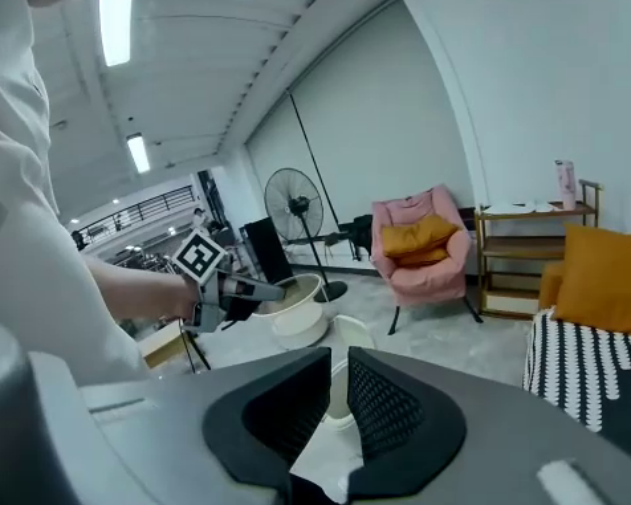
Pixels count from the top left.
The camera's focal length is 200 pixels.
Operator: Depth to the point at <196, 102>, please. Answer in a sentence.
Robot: Its depth is about 2.14 m.
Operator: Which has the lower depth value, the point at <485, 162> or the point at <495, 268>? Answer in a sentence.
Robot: Pretty sure it's the point at <485, 162>.
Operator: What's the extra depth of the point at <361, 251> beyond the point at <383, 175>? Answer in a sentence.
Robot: I'd say 0.37 m.
